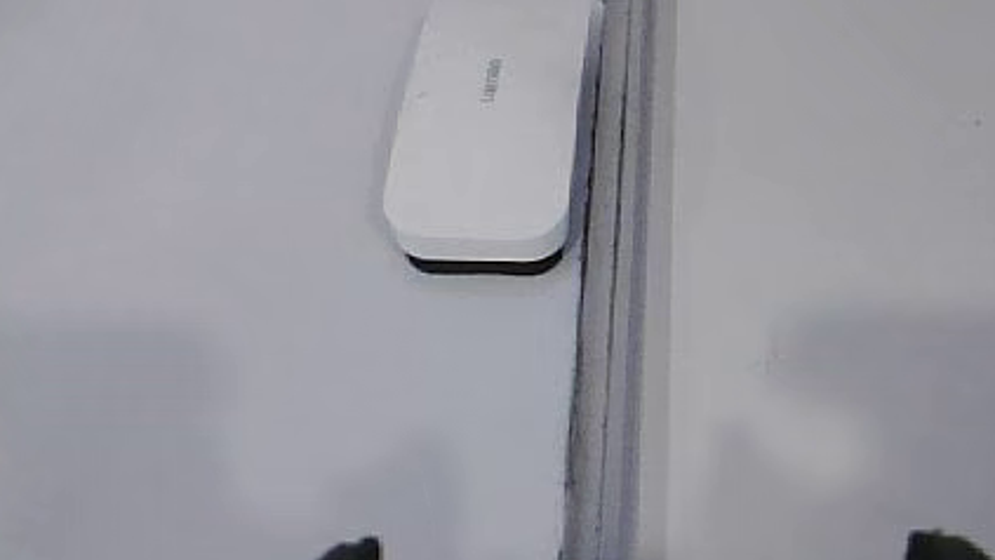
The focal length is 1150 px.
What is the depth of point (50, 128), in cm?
43.1
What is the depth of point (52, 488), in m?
0.34
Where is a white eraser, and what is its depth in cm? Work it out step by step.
Location: (488, 128)
Endpoints: (397, 117), (577, 137)
Size in pixels = √((577 - 397)² + (137 - 117)²) = 181 px
Actual size ≈ 6.2 cm
Depth = focal length × actual size / size in pixels = 1150 × 6.2 / 181 = 39.4 cm
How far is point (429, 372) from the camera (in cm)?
36.5
